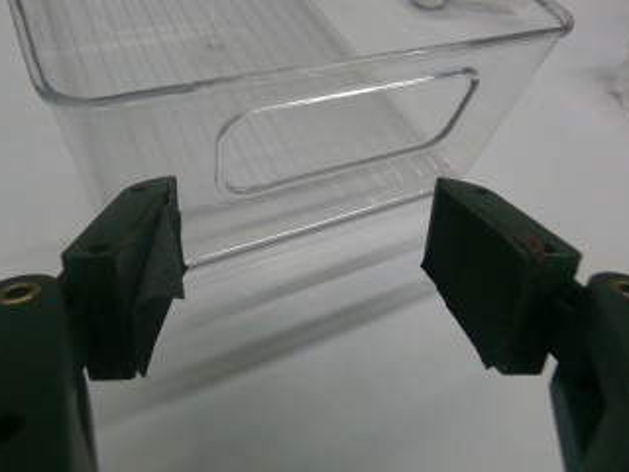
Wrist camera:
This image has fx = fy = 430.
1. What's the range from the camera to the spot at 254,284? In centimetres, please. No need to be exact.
Estimated at 16cm.
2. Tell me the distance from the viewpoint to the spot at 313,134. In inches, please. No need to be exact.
Its depth is about 8in.
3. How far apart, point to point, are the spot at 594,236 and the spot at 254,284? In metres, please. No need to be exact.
Looks like 0.16m.
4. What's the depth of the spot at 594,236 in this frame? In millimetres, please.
Estimated at 202mm.
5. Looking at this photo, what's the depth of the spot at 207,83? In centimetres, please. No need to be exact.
Estimated at 9cm.
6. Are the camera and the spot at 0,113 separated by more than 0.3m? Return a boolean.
false
